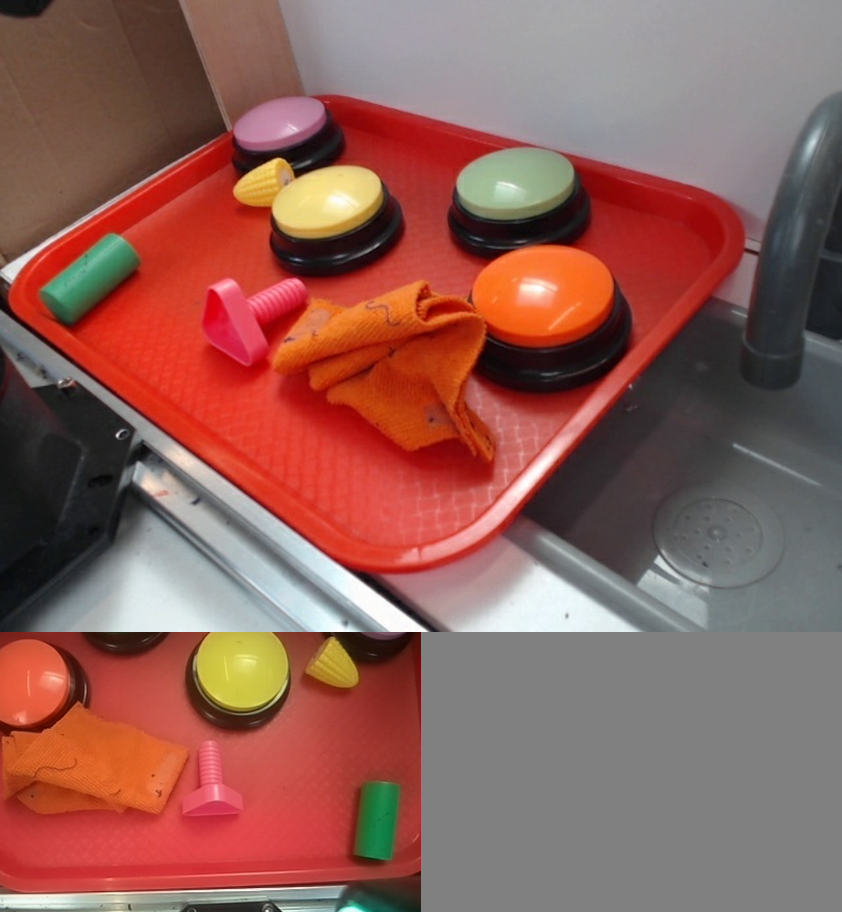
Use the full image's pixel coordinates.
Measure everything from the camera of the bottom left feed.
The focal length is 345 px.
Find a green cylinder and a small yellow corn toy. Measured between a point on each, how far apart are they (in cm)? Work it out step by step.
Green cylinder: at (375, 820), depth ≈ 28.5 cm
Small yellow corn toy: at (332, 664), depth ≈ 29.1 cm
Offset across the image ≈ 13.8 cm
Depth offset = 29.1 - 28.5 = 0.6 cm
Total distance = sqrt(offset across the image^2 + depth offset^2) = sqrt(13.8^2 + 0.6^2) = 13.8 cm
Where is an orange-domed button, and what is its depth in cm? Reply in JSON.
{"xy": [30, 684], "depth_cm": 27.4}
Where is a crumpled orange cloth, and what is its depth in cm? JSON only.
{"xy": [89, 772], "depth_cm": 27.6}
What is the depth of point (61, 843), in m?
0.306
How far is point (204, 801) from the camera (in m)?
0.273
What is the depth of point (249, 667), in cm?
27.6
